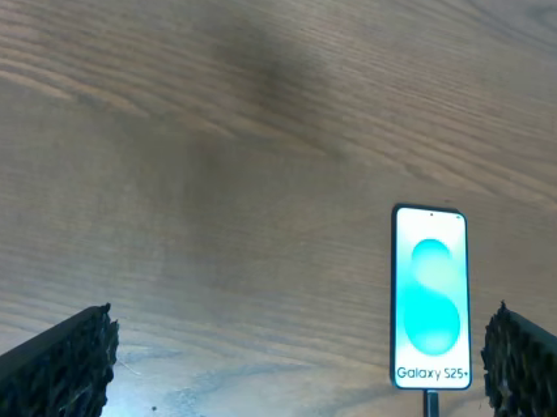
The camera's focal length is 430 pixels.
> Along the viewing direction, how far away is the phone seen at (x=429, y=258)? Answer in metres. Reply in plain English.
From where the picture was taken, the phone seen at (x=429, y=258) is about 0.390 metres away.
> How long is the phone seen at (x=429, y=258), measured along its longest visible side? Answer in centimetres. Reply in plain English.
The longest visible dimension of the phone seen at (x=429, y=258) is 15.8 centimetres.
